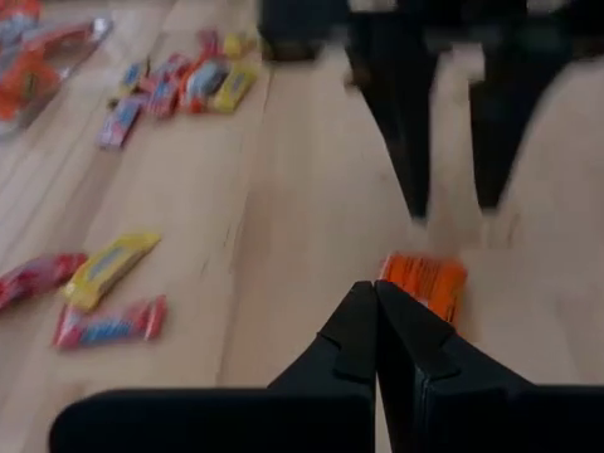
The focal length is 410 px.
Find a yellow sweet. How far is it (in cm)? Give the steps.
Pixel: (113, 262)
Edge pixels: (70, 304), (139, 233)
Size in the image = √((139 − 70)² + (304 − 233)²) = 99 px
Physical size ≈ 5.9 cm
Depth = focal length × physical size / size in the image = 410 × 5.9 / 99 = 24.4 cm
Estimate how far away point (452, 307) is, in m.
0.219
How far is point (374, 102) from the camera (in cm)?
19.9
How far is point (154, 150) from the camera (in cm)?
33.2
